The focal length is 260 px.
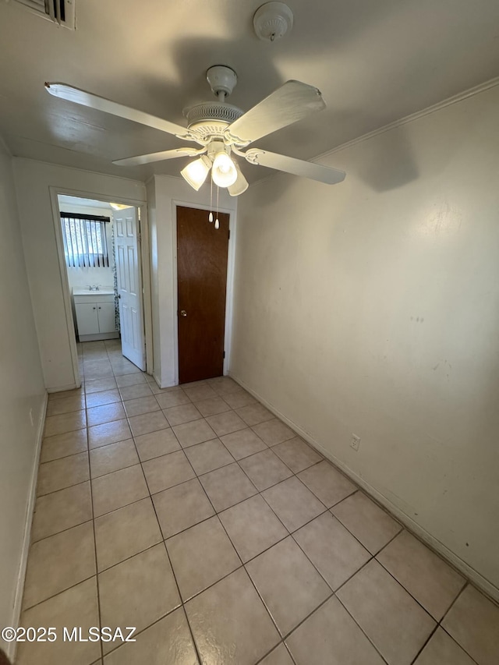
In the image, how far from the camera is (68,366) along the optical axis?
2848 mm

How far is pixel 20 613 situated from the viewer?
43.4 inches

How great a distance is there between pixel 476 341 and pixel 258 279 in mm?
1870

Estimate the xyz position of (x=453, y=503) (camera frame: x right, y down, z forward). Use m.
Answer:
(1.11, 0.93, 1.39)

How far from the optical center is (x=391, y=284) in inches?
61.6

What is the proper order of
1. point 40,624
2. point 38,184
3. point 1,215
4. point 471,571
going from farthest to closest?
point 38,184, point 1,215, point 471,571, point 40,624

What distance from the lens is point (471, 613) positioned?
1.22 m

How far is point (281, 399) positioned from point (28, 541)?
197 centimetres

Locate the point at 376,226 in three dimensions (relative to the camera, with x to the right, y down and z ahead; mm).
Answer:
(797, -667, 1607)

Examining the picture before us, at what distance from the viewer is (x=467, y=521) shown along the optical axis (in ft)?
4.42

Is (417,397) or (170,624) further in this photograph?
(417,397)

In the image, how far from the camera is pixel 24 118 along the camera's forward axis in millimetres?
1609

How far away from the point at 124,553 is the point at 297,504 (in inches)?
41.0

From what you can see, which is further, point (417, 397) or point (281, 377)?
point (281, 377)

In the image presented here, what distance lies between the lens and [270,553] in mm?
1401

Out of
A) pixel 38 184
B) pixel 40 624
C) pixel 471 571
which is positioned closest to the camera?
pixel 40 624

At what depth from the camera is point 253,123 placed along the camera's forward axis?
908mm

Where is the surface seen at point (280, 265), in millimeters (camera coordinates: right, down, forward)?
(287, -625, 2379)

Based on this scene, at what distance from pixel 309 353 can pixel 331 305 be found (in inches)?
18.3

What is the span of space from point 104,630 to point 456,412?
6.30 ft

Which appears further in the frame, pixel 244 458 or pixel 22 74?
pixel 244 458

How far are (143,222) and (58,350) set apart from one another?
5.49ft

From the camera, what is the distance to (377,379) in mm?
1690
